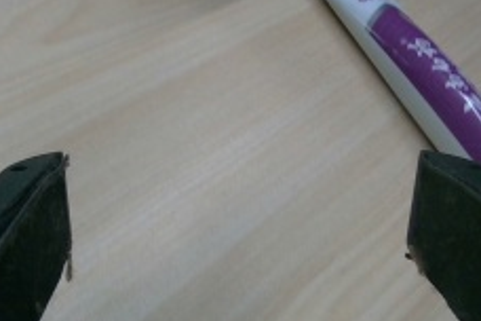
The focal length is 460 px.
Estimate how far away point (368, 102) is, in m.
0.23
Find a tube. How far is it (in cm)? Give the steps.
Pixel: (467, 129)
Edges: (412, 114), (459, 72)
Span in pixels = √((459 − 412)² + (114 − 72)²) = 63 px
Actual span ≈ 2.8 cm
Depth = focal length × actual span / span in pixels = 460 × 2.8 / 63 = 20.4 cm
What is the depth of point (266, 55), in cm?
24.2
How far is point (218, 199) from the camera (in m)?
0.19
